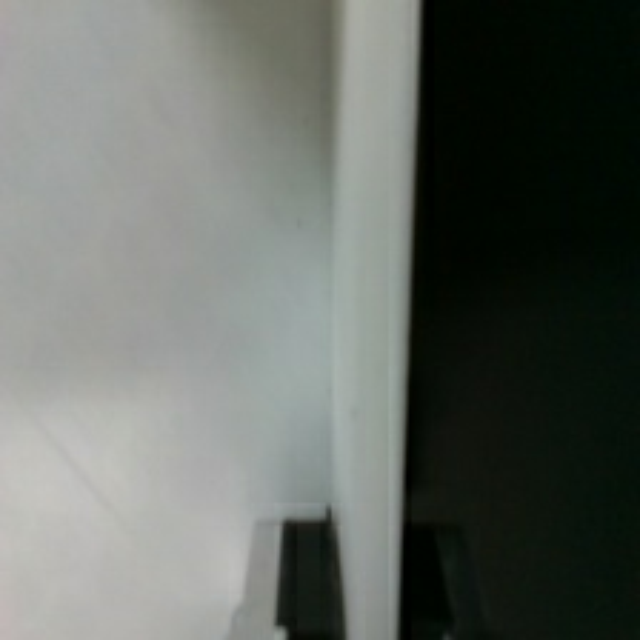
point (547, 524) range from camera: 10.3 centimeters
